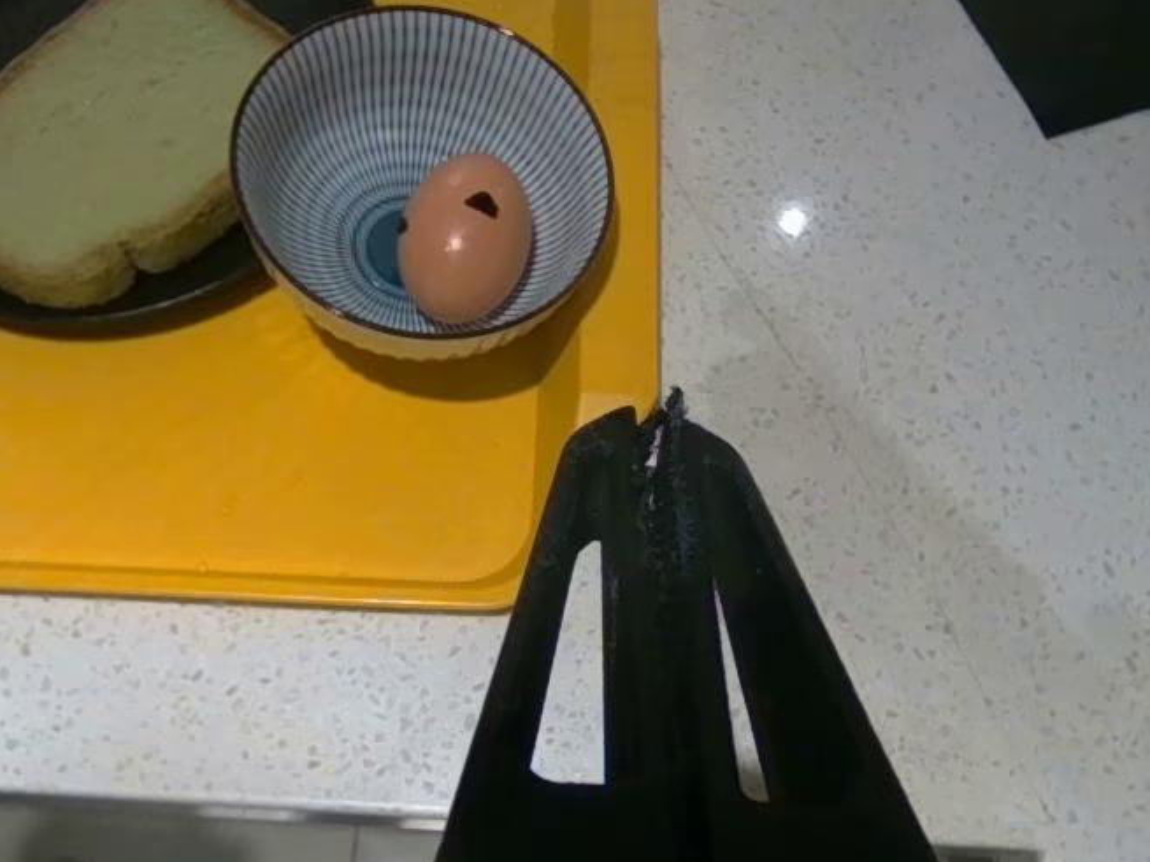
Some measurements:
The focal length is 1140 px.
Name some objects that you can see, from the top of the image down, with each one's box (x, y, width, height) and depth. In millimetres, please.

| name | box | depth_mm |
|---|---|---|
| striped ceramic bowl | [230, 7, 385, 353] | 359 |
| brown egg | [399, 154, 133, 171] | 338 |

